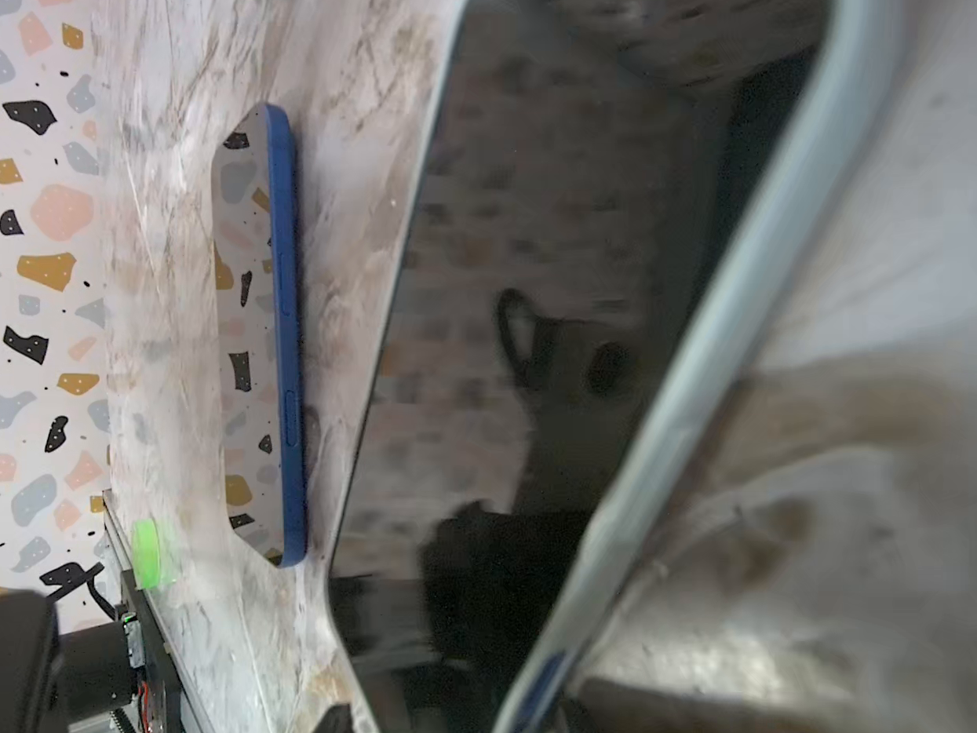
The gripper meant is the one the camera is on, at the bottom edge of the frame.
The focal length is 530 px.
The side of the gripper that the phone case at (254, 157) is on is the left.
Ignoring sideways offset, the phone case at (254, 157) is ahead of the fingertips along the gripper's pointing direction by 5.2 inches.
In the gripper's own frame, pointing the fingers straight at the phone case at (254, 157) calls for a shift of 2.7 inches to the left and 3.4 inches up.
